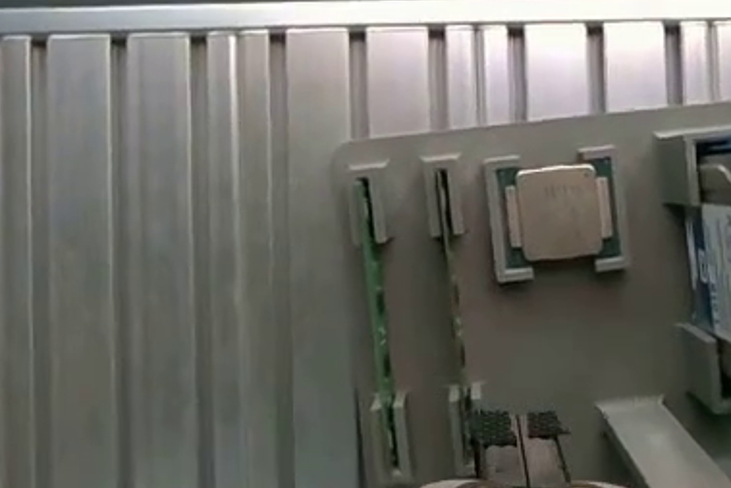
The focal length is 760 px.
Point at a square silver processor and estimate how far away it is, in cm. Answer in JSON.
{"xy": [560, 203], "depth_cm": 36.0}
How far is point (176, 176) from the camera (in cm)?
37.6
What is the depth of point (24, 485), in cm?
36.8
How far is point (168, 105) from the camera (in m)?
0.378
